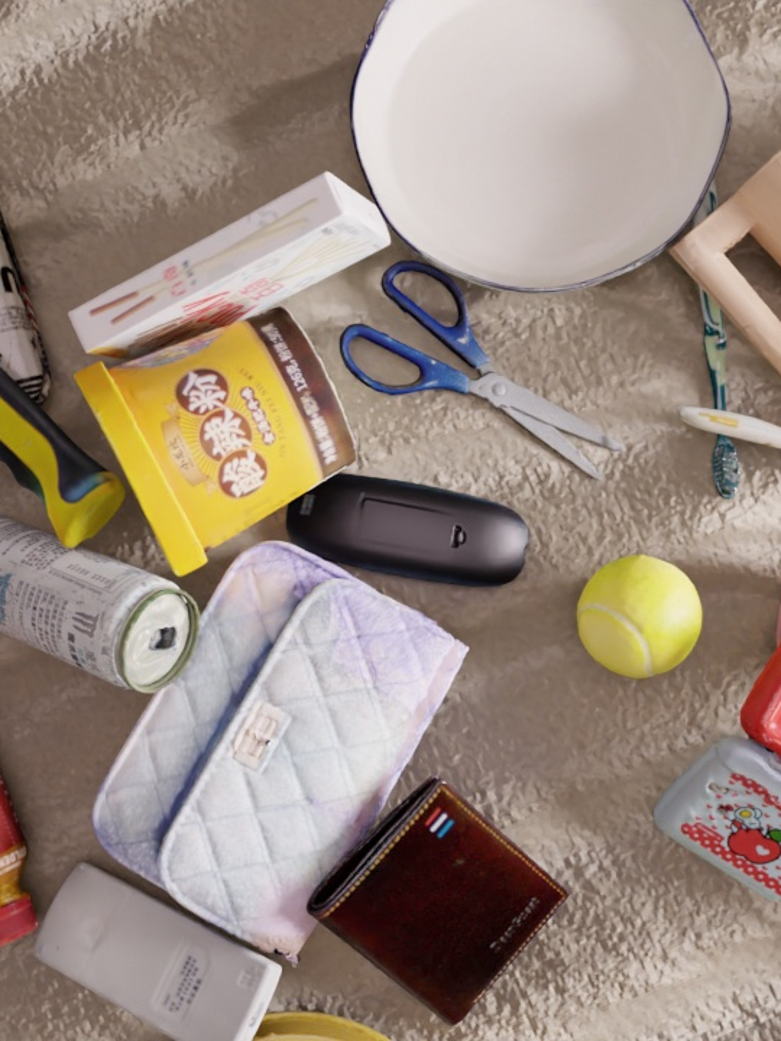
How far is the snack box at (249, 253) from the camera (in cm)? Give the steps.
Opposite edges: (83, 350), (370, 200)
True span ~ 17.1 cm
Span in the image = sqrt((370 - 83)**2 + (350 - 200)**2) = 324 px
Focal length ~ 1330 px
Distance = focal length * true span / span in the image = 1330 * 17.1 / 324 = 70.2 cm
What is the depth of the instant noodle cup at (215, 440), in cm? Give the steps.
Opposite edges: (91, 363), (197, 569)
True span ~ 12.2 cm
Span in the image = sqrt((197 - 91)**2 + (569 - 363)**2) = 232 px
Distance = focal length * true span / span in the image = 1330 * 12.2 / 232 = 69.9 cm
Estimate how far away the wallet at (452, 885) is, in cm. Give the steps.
Opposite edges: (365, 839), (510, 963)
True span ~ 9.9 cm
Span in the image = sqrt((510 - 365)**2 + (963 - 839)**2) = 191 px
Distance = focal length * true span / span in the image = 1330 * 9.9 / 191 = 68.9 cm
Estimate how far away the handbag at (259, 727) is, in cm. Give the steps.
Opposite edges: (371, 585), (184, 909)
True span ~ 19.8 cm
Span in the image = sqrt((371 - 184)**2 + (909 - 585)**2) = 374 px
Distance = focal length * true span / span in the image = 1330 * 19.8 / 374 = 70.4 cm
